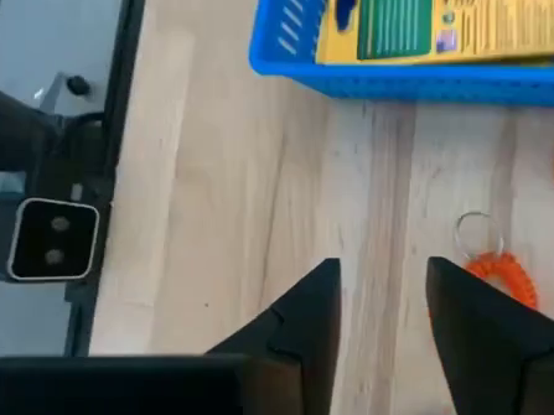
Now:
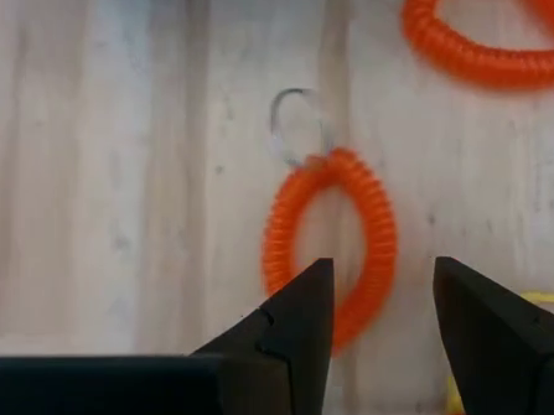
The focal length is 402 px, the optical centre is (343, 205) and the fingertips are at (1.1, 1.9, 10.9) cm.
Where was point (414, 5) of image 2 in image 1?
out of view
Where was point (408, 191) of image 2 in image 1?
[549, 288]
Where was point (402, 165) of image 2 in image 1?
[547, 269]
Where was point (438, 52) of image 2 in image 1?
out of view
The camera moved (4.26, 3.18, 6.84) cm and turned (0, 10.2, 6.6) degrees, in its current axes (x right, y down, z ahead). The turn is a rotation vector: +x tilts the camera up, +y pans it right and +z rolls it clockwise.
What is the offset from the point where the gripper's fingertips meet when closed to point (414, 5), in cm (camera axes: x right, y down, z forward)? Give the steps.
Match in image 1: out of view, so can't triangulate
Depth ≈ 12.4 cm
Right of the camera = (x - centre x) × depth / focal length = (414 - 343) × 12.4 / 402 = 2.2 cm
Down from the camera = (y - centre y) × depth / focal length = (5 - 205) × 12.4 / 402 = -6.2 cm
Offset = (right, down, depth) - fingertips = (2.2, -6.2, 12.4) - (1.1, 1.9, 10.9) = (1.1, -8.1, 1.5) cm
If I closed now, would that point be between the fingertips? no
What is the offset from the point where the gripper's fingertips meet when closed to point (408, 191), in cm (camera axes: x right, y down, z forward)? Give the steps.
Match in image 1: (549, 288)
Lens distortion: small
Corrected for the turn = (549, 288) rotated by (0, -10.2, -6.6) degrees = (473, 264)
Disparity in y = 264 - 191 = 73 px
Pixels from centre = 264 - 205 = 59 px
Depth = (focal length × move down - pixels from centre × move ahead) / disparity = (402 × 3.18 - 59 × 6.84) / 73 = (1278.36 - 403.56) / 73 = 874.8 / 73 = 12.0 cm
Right of the camera = (x - centre x) × depth / focal length = (408 - 343) × 12.0 / 402 = 1.9 cm
Down from the camera = (y - centre y) × depth / focal length = (191 - 205) × 12.0 / 402 = -0.4 cm
Offset = (right, down, depth) - fingertips = (1.9, -0.4, 12.0) - (1.1, 1.9, 10.9) = (0.8, -2.3, 1.1) cm
If I closed now, would that point be between the fingertips? no
